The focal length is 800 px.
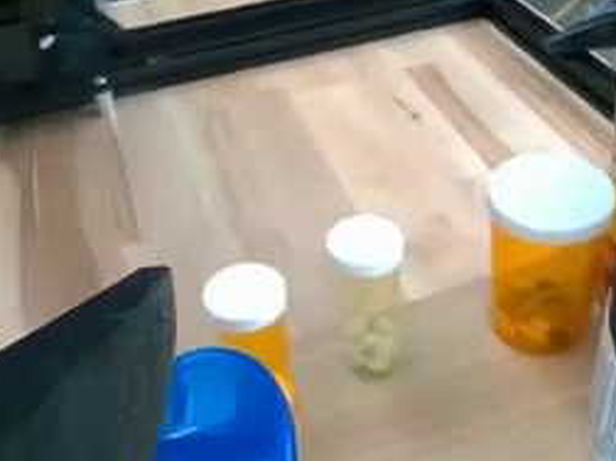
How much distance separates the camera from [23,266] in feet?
1.48

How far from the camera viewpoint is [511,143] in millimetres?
502

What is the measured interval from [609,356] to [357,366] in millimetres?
102

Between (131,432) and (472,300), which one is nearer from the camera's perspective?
(131,432)

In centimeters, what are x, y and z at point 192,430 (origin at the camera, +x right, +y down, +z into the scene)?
(-2.6, 4.5, 18.8)

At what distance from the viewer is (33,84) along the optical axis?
56.7 cm

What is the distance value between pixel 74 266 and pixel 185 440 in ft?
0.92

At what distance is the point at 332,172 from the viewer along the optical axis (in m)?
0.49

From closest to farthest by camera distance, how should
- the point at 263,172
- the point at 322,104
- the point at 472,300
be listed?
1. the point at 472,300
2. the point at 263,172
3. the point at 322,104

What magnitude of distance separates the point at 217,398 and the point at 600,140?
37.5cm

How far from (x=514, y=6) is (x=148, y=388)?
0.60 m

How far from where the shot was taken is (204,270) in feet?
1.43

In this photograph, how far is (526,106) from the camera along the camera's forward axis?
533 mm

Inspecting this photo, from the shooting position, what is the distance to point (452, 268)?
417 millimetres

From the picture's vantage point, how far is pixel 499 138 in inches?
19.89

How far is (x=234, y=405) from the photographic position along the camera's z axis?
7.60 inches

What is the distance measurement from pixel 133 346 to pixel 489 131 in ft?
1.49

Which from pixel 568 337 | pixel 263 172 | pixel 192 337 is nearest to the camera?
pixel 568 337

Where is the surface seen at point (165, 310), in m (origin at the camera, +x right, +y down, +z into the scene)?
(-0.018, 0.010, 0.101)

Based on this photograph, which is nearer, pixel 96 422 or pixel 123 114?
pixel 96 422

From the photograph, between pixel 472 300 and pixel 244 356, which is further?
pixel 472 300

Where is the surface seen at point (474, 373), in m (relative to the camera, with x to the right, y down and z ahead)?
(0.064, 0.054, 0.308)

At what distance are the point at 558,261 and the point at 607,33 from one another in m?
0.34
